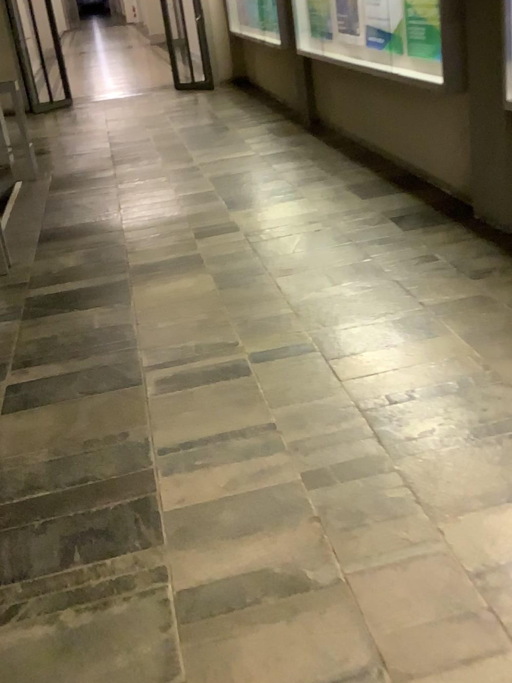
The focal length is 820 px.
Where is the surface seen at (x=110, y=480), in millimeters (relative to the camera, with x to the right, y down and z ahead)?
(-492, 468, 2837)

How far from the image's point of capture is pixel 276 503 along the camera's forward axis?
102 inches

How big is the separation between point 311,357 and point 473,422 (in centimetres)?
87

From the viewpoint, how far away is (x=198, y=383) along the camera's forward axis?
3408mm

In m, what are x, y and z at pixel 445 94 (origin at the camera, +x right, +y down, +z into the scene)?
(1.15, -1.49, 4.80)

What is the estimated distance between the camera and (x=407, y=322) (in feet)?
12.1

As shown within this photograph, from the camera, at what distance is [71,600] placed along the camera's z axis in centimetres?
233

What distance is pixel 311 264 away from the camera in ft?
14.9

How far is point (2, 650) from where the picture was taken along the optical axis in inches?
86.0

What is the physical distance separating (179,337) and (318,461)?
131 centimetres

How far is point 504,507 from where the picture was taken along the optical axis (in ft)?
7.88

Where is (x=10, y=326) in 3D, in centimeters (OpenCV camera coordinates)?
(-127, -8, 427)

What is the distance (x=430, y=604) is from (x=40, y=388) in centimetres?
206

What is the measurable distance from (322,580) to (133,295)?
8.34 feet

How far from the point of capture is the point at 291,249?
482 centimetres

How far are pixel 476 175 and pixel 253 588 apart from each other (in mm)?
3223

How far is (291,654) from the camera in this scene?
2.02 m
